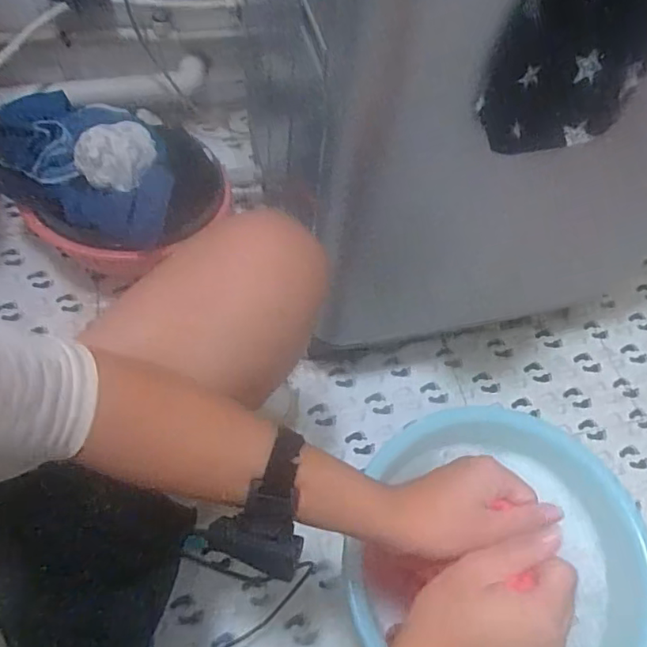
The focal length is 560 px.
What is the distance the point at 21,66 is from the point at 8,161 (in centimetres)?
37.5

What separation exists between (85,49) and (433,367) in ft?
2.99

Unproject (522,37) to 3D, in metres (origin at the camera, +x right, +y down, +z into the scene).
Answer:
(0.148, -0.212, 0.413)

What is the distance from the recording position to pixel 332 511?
39.4 cm

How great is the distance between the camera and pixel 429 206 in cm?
78.5

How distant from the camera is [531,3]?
0.39 m

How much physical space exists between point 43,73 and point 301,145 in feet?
1.78

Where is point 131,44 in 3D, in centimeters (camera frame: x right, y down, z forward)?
(-38.3, -55.7, 111.0)

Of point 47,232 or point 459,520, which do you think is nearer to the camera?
point 459,520

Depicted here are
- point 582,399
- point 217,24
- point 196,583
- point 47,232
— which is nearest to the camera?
point 196,583

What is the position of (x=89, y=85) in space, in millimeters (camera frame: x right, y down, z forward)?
(-480, -489, 1140)

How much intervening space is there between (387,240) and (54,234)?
0.53 metres

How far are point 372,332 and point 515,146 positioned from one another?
47.5cm

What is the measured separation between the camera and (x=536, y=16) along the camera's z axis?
0.40m

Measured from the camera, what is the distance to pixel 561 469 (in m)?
0.66

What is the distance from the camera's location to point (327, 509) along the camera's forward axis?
1.293ft

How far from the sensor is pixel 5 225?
1.06 meters

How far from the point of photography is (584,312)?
1.04 meters

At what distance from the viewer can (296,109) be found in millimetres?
1186

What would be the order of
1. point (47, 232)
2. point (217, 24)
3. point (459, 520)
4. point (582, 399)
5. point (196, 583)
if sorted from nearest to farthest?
1. point (459, 520)
2. point (196, 583)
3. point (47, 232)
4. point (582, 399)
5. point (217, 24)

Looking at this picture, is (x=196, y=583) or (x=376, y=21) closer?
(x=196, y=583)

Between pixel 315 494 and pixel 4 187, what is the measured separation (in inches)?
30.30

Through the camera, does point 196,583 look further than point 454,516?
Yes
